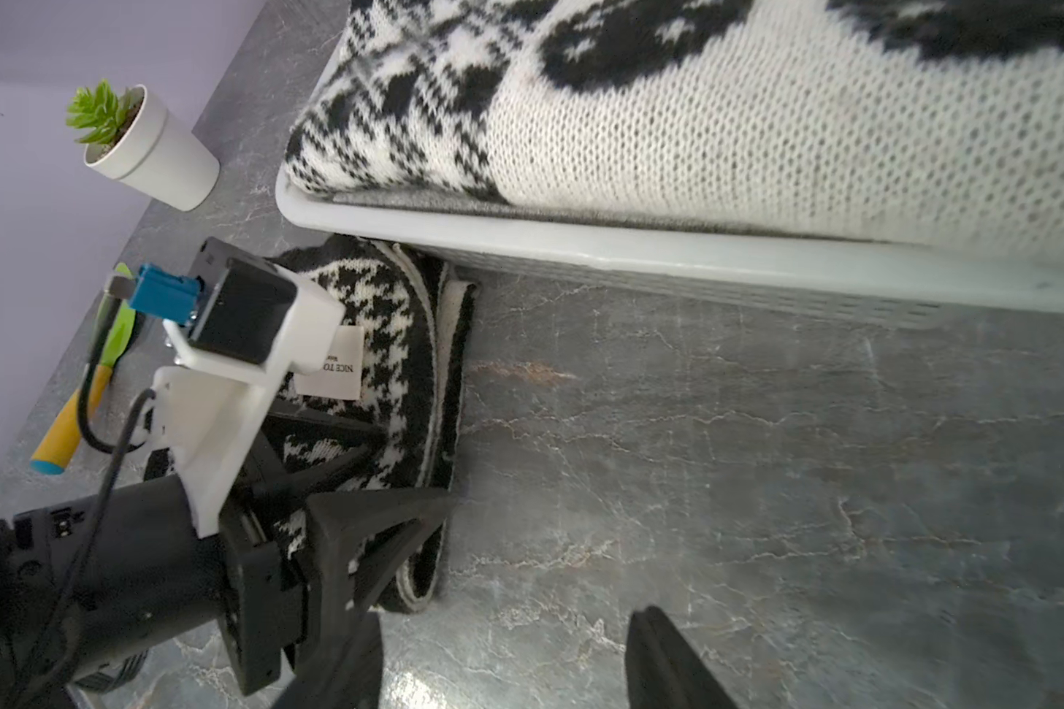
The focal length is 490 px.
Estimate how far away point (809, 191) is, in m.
0.122
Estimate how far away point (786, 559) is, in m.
0.199
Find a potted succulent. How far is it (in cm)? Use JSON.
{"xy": [147, 150], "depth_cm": 45.6}
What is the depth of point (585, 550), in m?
0.233
